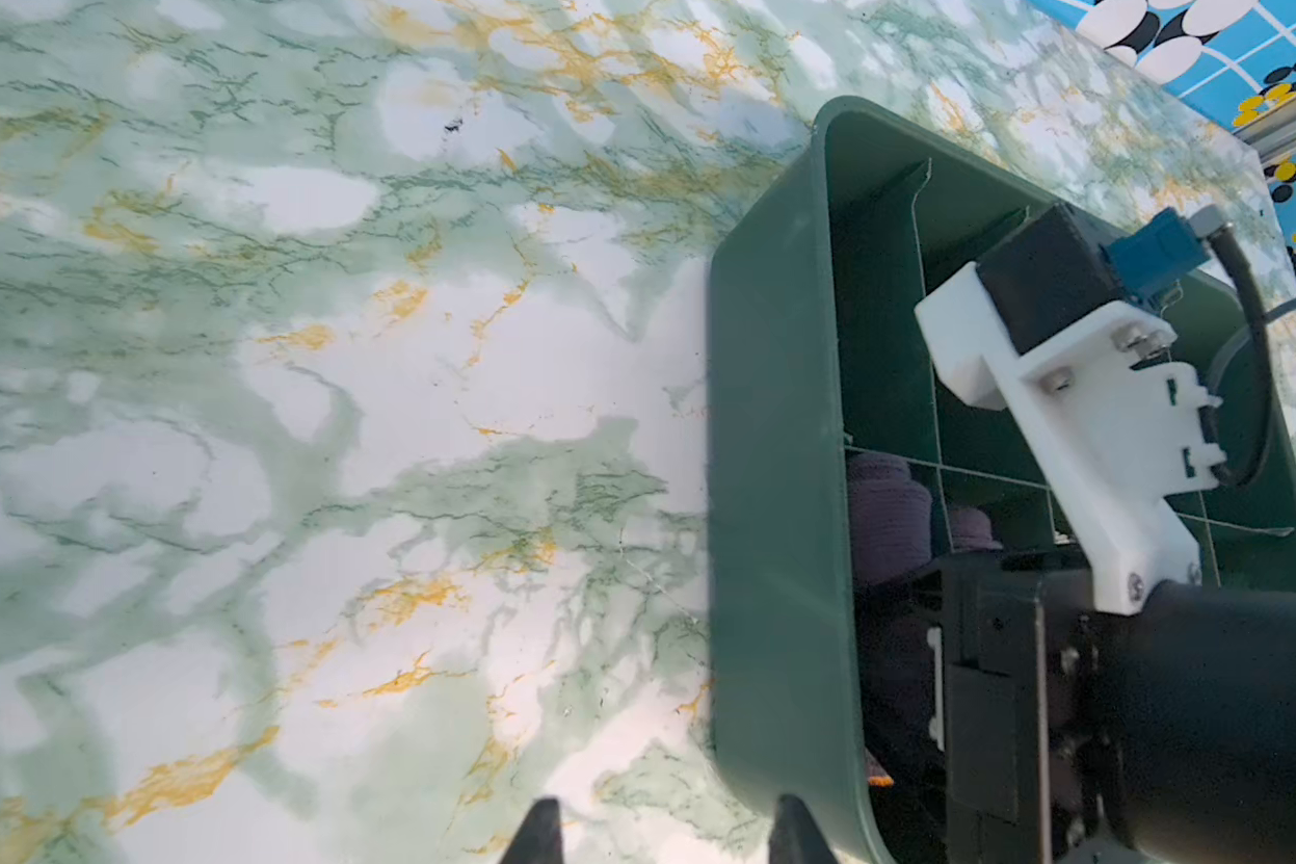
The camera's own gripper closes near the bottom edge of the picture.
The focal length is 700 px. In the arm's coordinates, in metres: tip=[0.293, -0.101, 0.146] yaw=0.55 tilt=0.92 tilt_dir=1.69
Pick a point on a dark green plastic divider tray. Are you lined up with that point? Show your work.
Dark green plastic divider tray: at (880, 210)
Going straight down, the gripper lands at: (432, 763)
Offset right in the picture ~ 0.145 m
Offset up in the picture ~ 0.190 m
Picture right, in the arm's axes = (cos(yaw), sin(yaw)) = (cos(0.55), sin(0.55)) = (0.853, 0.523)
Picture up, in the arm's axes = (-sin(yaw), cos(yaw)) = (-0.523, 0.853)
Move = offset right * picture right + offset up * picture up = 0.145 * (0.853, 0.523) + 0.190 * (-0.523, 0.853) = (0.024, 0.238) m
Target = tip + move = (0.293, -0.101) + (0.024, 0.238) = (0.317, 0.137) m
Distance to move = sqrt(0.024**2 + 0.238**2) = 0.239 m
Lined up (within 0.02 m)? 0.239 >= 0.02, so no
